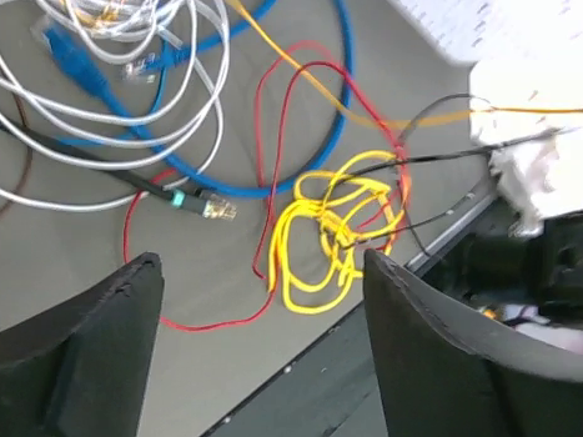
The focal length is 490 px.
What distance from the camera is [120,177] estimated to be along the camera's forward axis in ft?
0.822

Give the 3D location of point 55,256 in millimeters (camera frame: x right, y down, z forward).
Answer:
(-116, 19, 233)

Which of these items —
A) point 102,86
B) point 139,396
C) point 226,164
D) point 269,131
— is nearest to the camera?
point 139,396

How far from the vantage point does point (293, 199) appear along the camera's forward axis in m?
0.336

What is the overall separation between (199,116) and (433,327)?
8.21 inches

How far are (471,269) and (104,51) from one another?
35.4 centimetres

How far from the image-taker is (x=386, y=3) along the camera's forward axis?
1.360ft

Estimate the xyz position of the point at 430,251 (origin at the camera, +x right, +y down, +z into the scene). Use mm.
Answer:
(123, 29, 445)

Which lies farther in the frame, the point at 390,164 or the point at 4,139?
the point at 390,164

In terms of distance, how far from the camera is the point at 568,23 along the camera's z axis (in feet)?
1.433

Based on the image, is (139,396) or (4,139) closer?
(139,396)

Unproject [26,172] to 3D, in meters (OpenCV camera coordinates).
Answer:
(-0.127, -0.022, 0.224)

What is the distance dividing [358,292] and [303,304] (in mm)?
59

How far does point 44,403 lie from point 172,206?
0.693 ft

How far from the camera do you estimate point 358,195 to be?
382mm

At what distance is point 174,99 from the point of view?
25.5cm

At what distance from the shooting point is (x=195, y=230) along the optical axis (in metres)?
0.286

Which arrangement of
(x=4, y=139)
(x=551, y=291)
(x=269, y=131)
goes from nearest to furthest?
1. (x=4, y=139)
2. (x=269, y=131)
3. (x=551, y=291)

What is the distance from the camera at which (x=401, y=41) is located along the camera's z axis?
0.427 m

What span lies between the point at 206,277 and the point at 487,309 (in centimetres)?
29.9

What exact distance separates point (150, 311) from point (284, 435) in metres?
0.226

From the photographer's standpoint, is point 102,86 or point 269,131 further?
point 269,131

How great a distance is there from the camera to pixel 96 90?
24.2 cm
